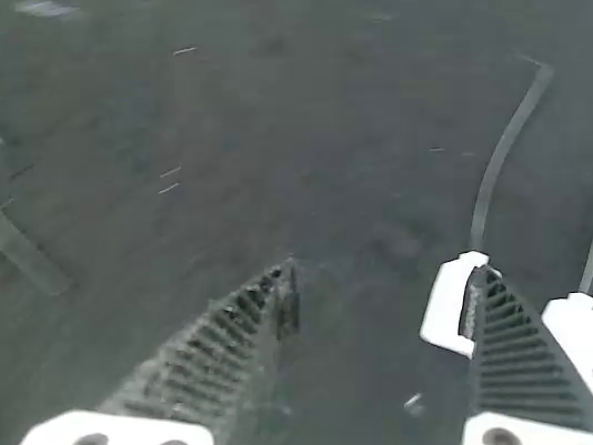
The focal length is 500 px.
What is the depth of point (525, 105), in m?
0.316
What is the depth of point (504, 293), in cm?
11.3
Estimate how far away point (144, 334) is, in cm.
28.9
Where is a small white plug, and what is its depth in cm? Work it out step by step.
Position in the image: (450, 304)
Opposite edges: (445, 349), (461, 253)
Size in the image = √((461 − 445)² + (349 − 253)²) = 97 px
Physical size ≈ 5.8 cm
Depth = focal length × physical size / size in the image = 500 × 5.8 / 97 = 29.9 cm
